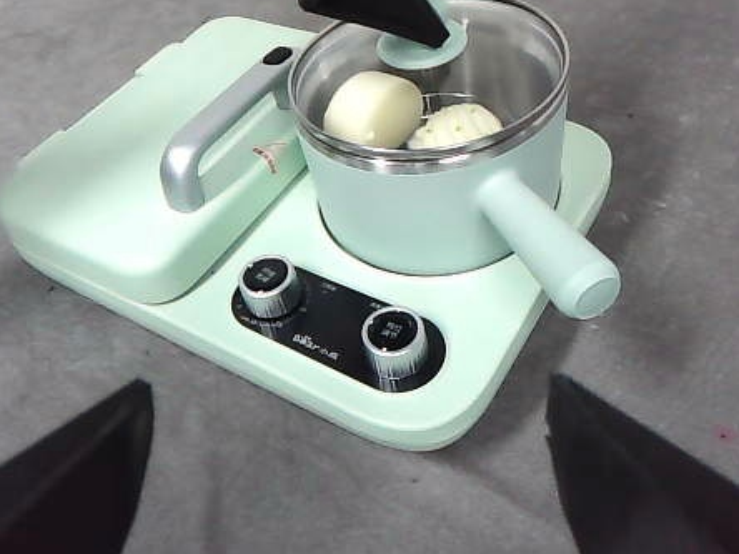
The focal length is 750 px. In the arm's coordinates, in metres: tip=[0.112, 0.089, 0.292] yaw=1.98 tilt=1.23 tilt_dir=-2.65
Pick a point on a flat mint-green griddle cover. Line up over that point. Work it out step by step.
Flat mint-green griddle cover: at (125, 182)
Going straight down, the gripper lands: below the image
Error right in the image ≈ -0.183 m
Error up in the image ≈ 0.308 m
Image right, in the arm's axes = (cos(yaw), sin(yaw)) = (cos(1.98), sin(1.98)) = (-0.398, 0.917)
Image up, in the arm's axes = (-sin(yaw), cos(yaw)) = (-0.917, -0.398)
Move = error right × image right + error up × image up = -0.183 × (-0.398, 0.917) + 0.308 × (-0.917, -0.398) = (-0.210, -0.290) m
Goal = tip + move = (0.112, 0.089) + (-0.210, -0.290) = (-0.098, -0.201) m
Distance to move = √((-0.210)² + (-0.290)²) = 0.358 m
Lined up before moving (within 0.02 m)? 0.358 ≥ 0.02, so no
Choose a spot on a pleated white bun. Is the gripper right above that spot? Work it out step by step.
Pleated white bun: at (453, 125)
Going straight down, the gripper lands: below the image
Error right in the image ≈ 0.028 m
Error up in the image ≈ 0.279 m
Image right, in the arm's axes = (cos(yaw), sin(yaw)) = (cos(1.98), sin(1.98)) = (-0.398, 0.917)
Image up, in the arm's axes = (-sin(yaw), cos(yaw)) = (-0.917, -0.398)
Move = error right × image right + error up × image up = 0.028 × (-0.398, 0.917) + 0.279 × (-0.917, -0.398) = (-0.267, -0.085) m
Goal = tip + move = (0.112, 0.089) + (-0.267, -0.085) = (-0.155, 0.004) m
Distance to move = √((-0.267)² + (-0.085)²) = 0.280 m
Lined up (within 0.02 m)? 0.280 ≥ 0.02, so no
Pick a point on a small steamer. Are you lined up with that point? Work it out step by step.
Small steamer: at (425, 217)
Going straight down, the gripper lands: below the image
Error right in the image ≈ 0.006 m
Error up in the image ≈ 0.226 m
Image right, in the arm's axes = (cos(yaw), sin(yaw)) = (cos(1.98), sin(1.98)) = (-0.398, 0.917)
Image up, in the arm's axes = (-sin(yaw), cos(yaw)) = (-0.917, -0.398)
Move = error right × image right + error up × image up = 0.006 × (-0.398, 0.917) + 0.226 × (-0.917, -0.398) = (-0.210, -0.084) m
Goal = tip + move = (0.112, 0.089) + (-0.210, -0.084) = (-0.098, 0.005) m
Distance to move = √((-0.210)² + (-0.084)²) = 0.226 m
Lined up (within 0.02 m)? 0.226 ≥ 0.02, so no
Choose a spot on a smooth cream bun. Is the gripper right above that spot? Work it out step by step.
Smooth cream bun: at (370, 108)
Going straight down, the gripper lands: below the image
Error right in the image ≈ -0.017 m
Error up in the image ≈ 0.302 m
Image right, in the arm's axes = (cos(yaw), sin(yaw)) = (cos(1.98), sin(1.98)) = (-0.398, 0.917)
Image up, in the arm's axes = (-sin(yaw), cos(yaw)) = (-0.917, -0.398)
Move = error right × image right + error up × image up = -0.017 × (-0.398, 0.917) + 0.302 × (-0.917, -0.398) = (-0.270, -0.136) m
Goal = tip + move = (0.112, 0.089) + (-0.270, -0.136) = (-0.158, -0.047) m
Distance to move = √((-0.270)² + (-0.136)²) = 0.302 m
Lined up (within 0.02 m)? 0.302 ≥ 0.02, so no
